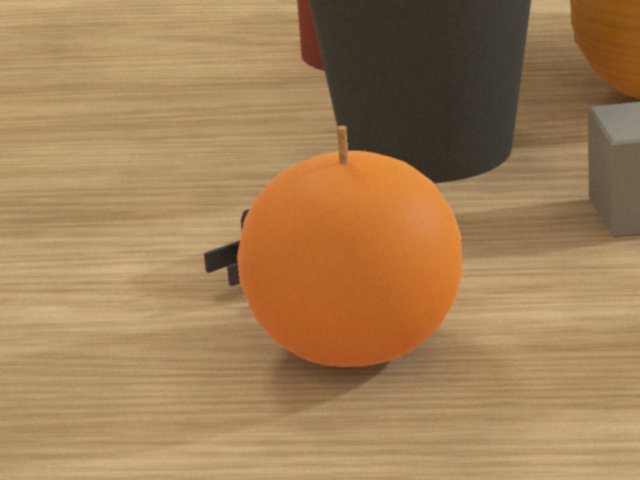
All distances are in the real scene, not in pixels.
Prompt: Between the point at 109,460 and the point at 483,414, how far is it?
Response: 0.098 m

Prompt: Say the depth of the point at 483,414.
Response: 0.482 m

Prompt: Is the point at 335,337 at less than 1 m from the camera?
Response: Yep

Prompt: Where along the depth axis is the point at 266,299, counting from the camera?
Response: 0.490 m

